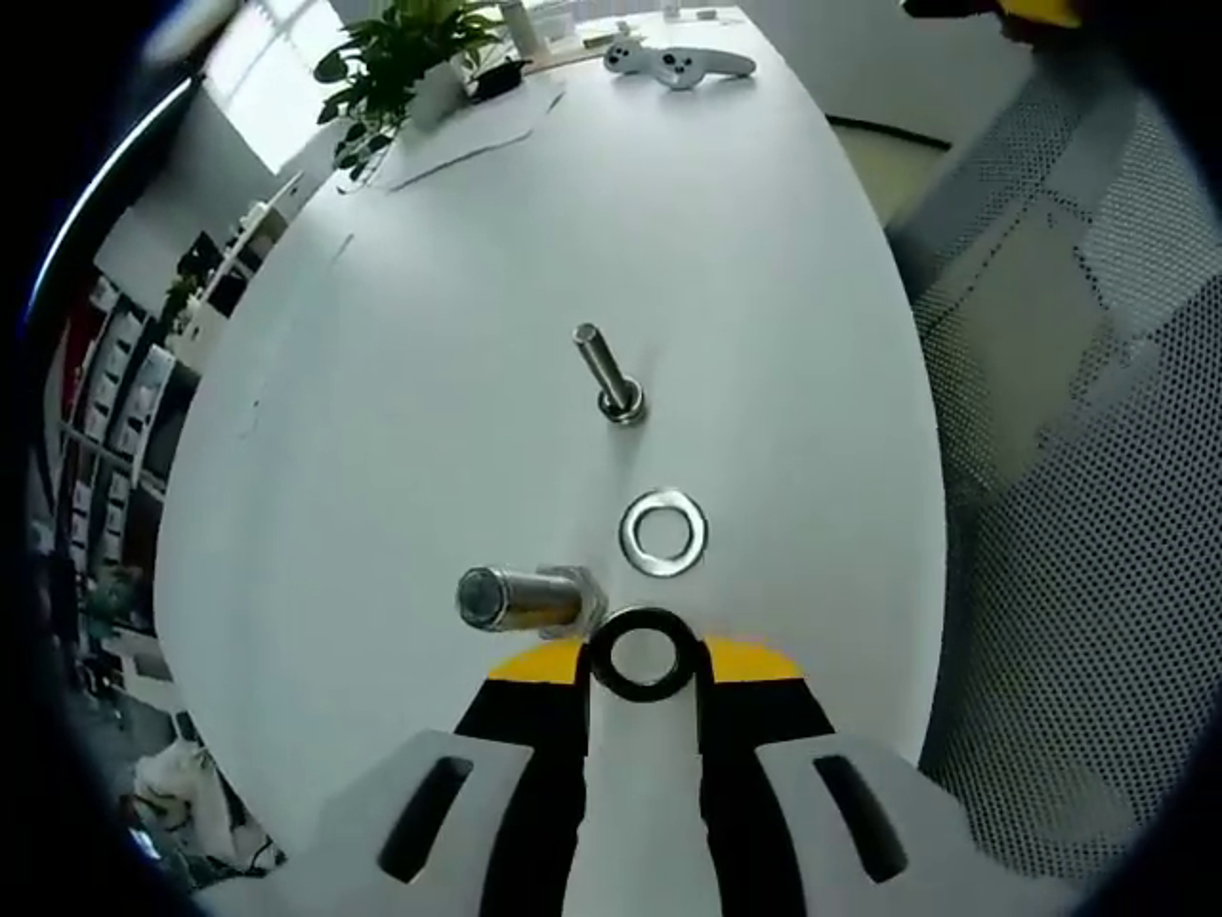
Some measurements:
A grasp on the washer seen at (669, 497) requires a jaw opening of about 3.6 cm.
